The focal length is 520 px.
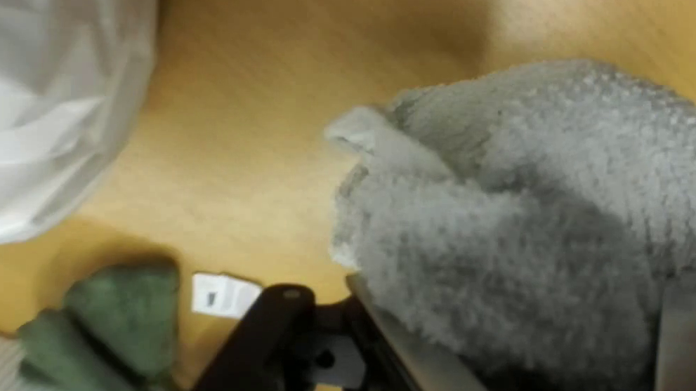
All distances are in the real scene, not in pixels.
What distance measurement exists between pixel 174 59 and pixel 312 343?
19.7cm

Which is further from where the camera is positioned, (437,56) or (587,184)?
(437,56)

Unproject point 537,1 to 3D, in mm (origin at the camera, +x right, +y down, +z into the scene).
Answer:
(86, -88, 234)

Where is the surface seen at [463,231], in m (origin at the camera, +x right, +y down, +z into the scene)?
(0.025, 0.008, 0.108)

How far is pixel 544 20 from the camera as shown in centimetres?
23.7

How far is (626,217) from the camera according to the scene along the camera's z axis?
0.374 ft

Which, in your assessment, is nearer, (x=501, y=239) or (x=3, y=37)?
(x=501, y=239)

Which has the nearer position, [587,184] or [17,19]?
[587,184]

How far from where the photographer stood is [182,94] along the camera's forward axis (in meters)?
0.272

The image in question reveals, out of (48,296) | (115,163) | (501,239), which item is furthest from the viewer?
(48,296)

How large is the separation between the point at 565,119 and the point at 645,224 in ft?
0.098

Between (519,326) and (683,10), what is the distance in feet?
0.670

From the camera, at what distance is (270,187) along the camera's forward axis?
294 millimetres

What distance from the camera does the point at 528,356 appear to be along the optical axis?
100 mm

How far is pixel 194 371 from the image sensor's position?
369 millimetres

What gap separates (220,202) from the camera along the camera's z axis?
0.993 ft

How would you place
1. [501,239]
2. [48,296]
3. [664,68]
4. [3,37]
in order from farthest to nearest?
[48,296] > [664,68] > [3,37] > [501,239]

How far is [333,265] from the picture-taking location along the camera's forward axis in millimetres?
316

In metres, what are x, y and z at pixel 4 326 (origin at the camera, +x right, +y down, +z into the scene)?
(-0.239, 0.092, 0.366)

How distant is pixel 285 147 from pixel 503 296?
19.5 cm

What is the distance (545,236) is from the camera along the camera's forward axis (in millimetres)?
105

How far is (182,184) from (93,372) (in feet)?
0.416

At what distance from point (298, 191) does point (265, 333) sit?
18.9cm
